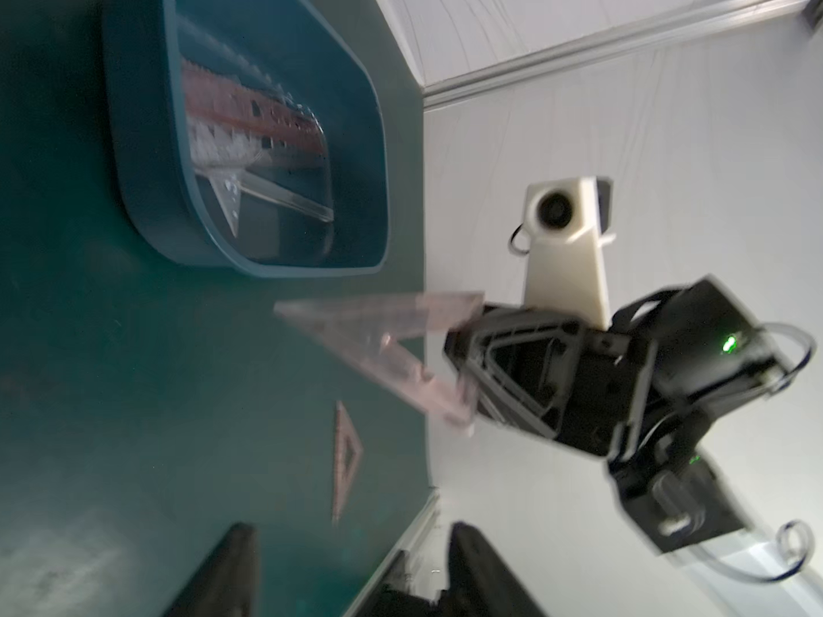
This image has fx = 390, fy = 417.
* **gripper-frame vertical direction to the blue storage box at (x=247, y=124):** up
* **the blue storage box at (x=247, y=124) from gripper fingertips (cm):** 28.0
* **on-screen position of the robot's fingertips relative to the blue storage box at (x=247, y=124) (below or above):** below
